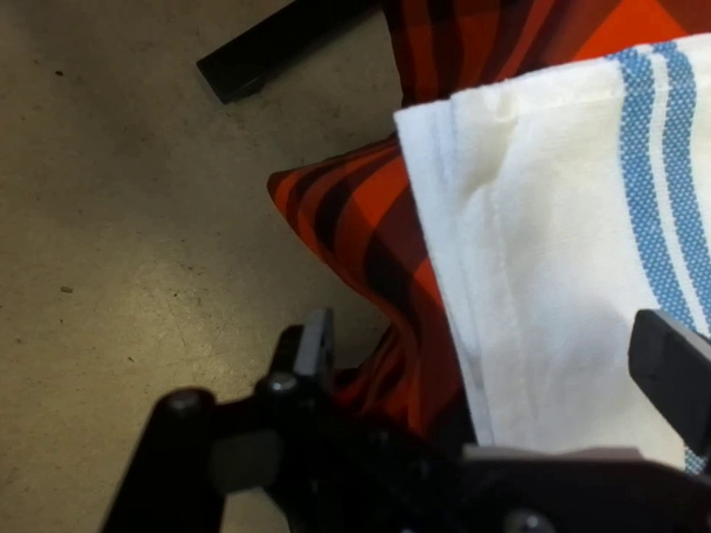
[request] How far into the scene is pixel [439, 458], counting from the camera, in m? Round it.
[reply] 0.09 m
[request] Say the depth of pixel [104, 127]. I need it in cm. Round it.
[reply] 85 cm
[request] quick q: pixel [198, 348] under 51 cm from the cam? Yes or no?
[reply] no
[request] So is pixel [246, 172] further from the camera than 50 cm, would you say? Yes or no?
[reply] yes
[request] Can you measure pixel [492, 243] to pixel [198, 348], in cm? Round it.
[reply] 79 cm
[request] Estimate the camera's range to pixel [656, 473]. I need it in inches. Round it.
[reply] 4 in
